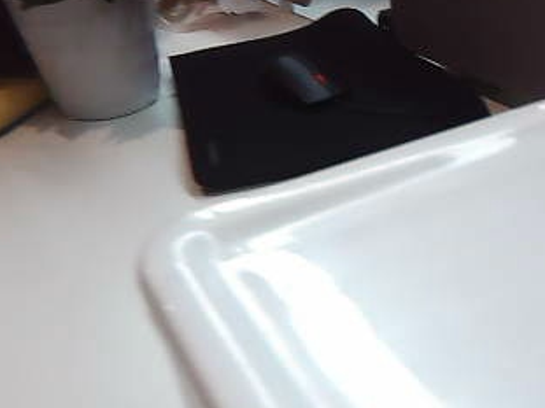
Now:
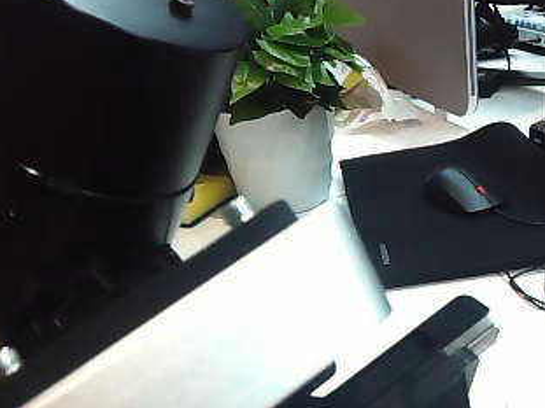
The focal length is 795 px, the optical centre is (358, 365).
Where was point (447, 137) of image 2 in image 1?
[290, 27]
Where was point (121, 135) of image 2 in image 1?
moved
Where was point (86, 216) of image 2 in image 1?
moved
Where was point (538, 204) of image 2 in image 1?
[383, 92]
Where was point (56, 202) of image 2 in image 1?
moved
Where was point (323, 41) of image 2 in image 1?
out of view
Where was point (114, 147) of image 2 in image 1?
moved
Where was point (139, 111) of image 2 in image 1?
moved
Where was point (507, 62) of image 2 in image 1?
out of view
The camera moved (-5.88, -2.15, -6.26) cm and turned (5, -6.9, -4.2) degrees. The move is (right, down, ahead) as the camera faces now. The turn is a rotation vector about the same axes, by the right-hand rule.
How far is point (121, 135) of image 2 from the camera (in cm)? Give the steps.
Same point in image 1: it moved, so can't triangulate
Depth by eye ≈ 17.0 cm
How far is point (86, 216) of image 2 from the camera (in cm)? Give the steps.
Same point in image 1: it moved, so can't triangulate
Depth by eye ≈ 18.1 cm
